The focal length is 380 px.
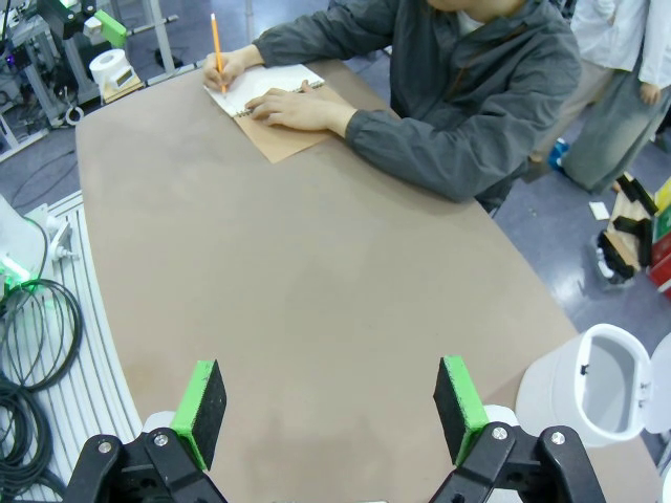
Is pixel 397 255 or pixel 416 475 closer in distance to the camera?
pixel 416 475

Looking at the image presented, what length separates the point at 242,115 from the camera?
0.66 metres

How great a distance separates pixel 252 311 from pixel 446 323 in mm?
258

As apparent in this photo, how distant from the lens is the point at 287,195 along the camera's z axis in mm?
579

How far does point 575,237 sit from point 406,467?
1.81 m

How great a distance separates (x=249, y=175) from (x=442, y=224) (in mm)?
318

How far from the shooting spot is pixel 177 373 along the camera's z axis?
0.44 m

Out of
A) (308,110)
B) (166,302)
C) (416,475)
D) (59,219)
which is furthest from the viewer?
(59,219)

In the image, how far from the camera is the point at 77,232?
68.7cm

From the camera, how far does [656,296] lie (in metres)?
1.60

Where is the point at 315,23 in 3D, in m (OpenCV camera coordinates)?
(-0.046, -0.513, 0.707)

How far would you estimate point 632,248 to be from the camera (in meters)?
1.69

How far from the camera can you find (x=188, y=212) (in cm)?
55.2

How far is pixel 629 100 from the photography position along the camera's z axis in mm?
1272

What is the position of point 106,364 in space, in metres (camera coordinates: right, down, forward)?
(-0.400, 0.177, 0.562)

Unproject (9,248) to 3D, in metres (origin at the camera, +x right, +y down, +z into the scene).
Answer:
(-0.629, -0.025, 0.538)

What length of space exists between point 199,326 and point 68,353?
324 mm

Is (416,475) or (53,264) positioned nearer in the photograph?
(416,475)

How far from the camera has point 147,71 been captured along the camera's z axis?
212.8 centimetres

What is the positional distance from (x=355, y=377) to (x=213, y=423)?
35.3cm

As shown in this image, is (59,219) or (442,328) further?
(59,219)

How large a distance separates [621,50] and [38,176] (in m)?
2.95

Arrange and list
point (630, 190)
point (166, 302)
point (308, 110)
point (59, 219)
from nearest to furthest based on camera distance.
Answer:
point (166, 302) < point (308, 110) < point (59, 219) < point (630, 190)
